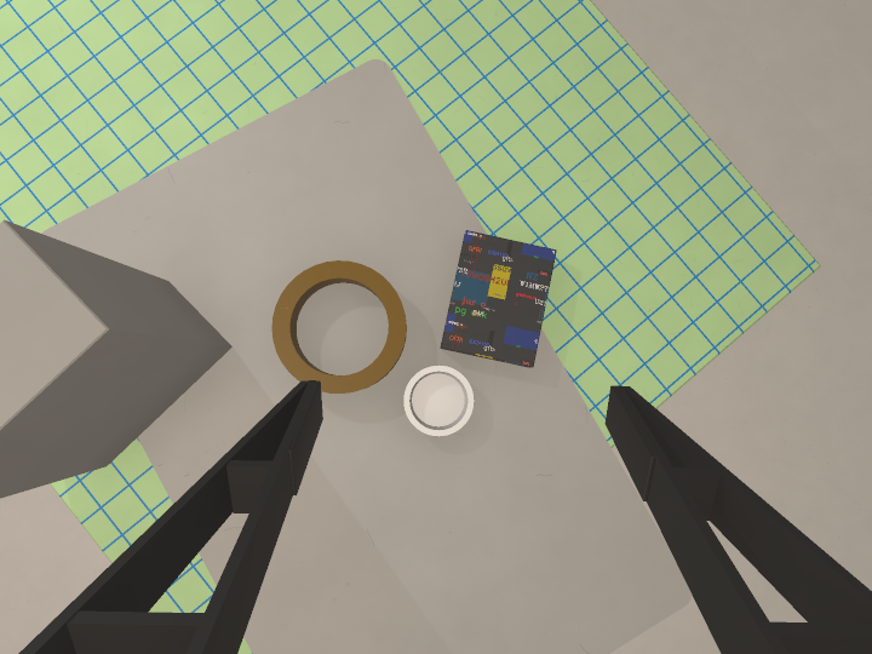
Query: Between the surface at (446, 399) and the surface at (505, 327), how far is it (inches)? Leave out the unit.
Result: 2.9
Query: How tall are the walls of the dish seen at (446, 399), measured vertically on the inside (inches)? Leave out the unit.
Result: 0.4
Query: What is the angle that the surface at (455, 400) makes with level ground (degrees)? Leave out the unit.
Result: 0
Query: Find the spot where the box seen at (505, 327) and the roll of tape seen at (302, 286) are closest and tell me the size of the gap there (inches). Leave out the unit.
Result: 1.1
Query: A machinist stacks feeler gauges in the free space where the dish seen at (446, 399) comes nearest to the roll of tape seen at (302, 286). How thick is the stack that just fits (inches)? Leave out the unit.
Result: 0.7
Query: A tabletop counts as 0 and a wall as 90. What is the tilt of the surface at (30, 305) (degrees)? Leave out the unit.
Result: 0
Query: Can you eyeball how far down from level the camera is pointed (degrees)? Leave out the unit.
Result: 85
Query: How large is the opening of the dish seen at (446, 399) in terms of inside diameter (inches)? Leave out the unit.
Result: 1.8
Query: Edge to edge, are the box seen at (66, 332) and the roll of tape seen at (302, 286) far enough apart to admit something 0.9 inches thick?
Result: yes
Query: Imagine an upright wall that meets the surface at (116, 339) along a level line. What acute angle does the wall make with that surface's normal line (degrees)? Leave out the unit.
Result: 90
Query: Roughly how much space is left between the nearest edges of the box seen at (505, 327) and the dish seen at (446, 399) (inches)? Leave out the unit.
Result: 0.5
